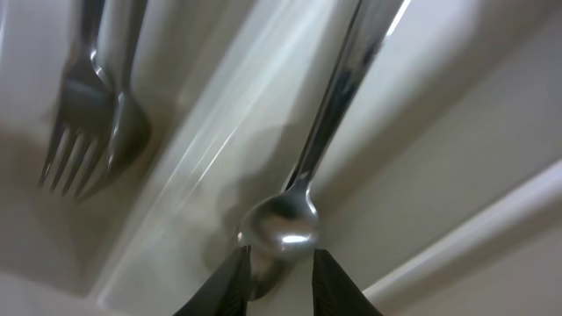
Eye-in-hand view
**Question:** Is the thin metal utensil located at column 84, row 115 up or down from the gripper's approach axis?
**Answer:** Move the gripper up.

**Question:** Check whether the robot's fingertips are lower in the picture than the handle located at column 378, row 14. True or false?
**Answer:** True.

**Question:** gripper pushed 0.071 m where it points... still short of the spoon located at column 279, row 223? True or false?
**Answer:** False

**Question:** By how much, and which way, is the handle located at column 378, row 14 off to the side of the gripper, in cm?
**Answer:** It comes to 3.8 cm right.

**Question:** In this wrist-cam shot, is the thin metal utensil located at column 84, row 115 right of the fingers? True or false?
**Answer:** False

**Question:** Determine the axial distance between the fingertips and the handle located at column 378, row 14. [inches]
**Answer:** Roughly 1.9 in.

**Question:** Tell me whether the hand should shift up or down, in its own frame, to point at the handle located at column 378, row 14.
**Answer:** Shift up.

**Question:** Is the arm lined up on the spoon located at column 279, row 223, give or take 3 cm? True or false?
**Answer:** True

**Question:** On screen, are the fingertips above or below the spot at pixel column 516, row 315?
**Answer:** In the photo, the fingertips are above the spot at pixel column 516, row 315.

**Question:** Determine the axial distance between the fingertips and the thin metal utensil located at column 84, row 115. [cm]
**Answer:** About 5.7 cm, forward only.

